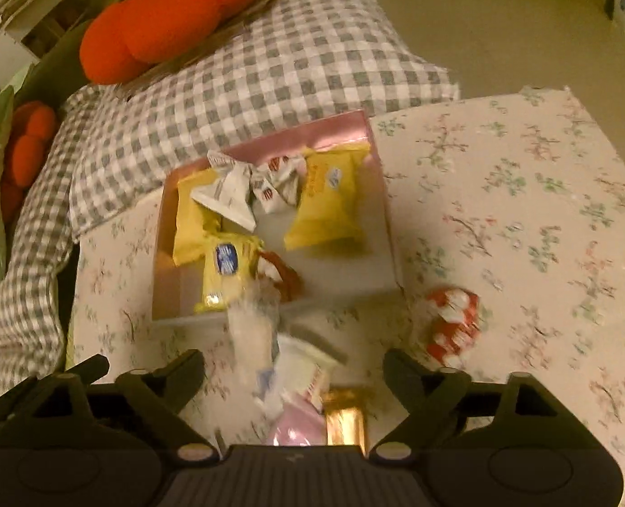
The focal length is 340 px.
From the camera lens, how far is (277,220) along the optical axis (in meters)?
0.360

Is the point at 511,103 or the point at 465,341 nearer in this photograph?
the point at 465,341

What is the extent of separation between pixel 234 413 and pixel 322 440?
97mm

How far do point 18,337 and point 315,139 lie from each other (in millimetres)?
587

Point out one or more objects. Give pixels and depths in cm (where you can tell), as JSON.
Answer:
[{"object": "flowery cloth", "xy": [522, 194], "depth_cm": 29.1}, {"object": "pink box", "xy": [381, 221]}]

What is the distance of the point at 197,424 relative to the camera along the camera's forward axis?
30.5 centimetres

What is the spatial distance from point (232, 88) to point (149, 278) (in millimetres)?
263

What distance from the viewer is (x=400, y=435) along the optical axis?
6.0 centimetres

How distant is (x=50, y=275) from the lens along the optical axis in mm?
400

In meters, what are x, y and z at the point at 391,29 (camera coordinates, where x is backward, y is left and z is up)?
(-0.397, -0.117, 0.325)

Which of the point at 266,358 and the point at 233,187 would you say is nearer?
the point at 266,358

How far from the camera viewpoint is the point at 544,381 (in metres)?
0.223

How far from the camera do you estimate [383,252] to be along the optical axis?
311mm

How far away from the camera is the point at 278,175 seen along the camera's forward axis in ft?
1.044

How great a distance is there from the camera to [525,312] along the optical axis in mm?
252

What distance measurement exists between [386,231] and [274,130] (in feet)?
0.620

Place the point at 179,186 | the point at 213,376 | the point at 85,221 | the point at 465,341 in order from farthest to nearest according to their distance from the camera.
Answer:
1. the point at 85,221
2. the point at 179,186
3. the point at 213,376
4. the point at 465,341

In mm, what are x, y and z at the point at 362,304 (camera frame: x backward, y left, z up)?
(-290, -44, -44)
